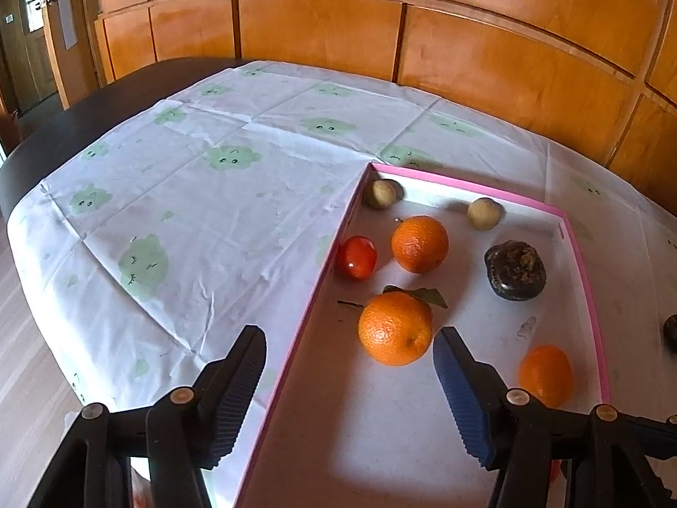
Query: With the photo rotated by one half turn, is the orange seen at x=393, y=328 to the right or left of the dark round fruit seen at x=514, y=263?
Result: Right
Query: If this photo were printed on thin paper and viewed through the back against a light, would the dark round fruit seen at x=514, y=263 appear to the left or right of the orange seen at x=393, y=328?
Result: Left
